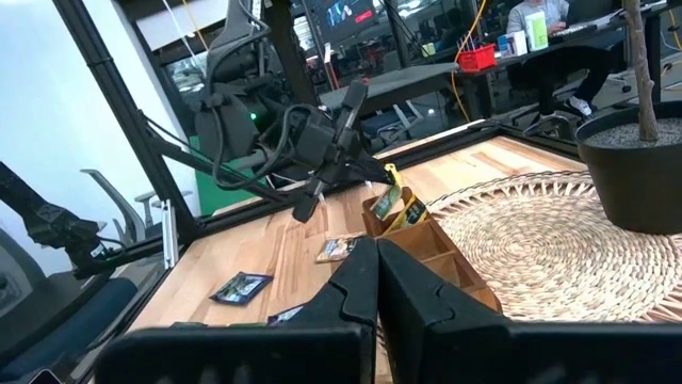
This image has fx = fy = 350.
Which one is closer up, point x=177, y=155 or point x=364, y=265?
=> point x=364, y=265
What's the range from the camera to point x=611, y=120 (centimeters)?
=> 37.9
Does point x=348, y=141 appear closer to the camera than point x=496, y=100 in this picture? True or false?
=> True
How far does point x=438, y=156 lie from the point of view of this shot (centimeters)?
=> 76.3
how far away is point x=364, y=265 from point x=348, y=141
(in centimeters)
=> 33.4
How far are point x=438, y=156 and point x=611, y=120 from each other (centimeters)?
=> 39.5
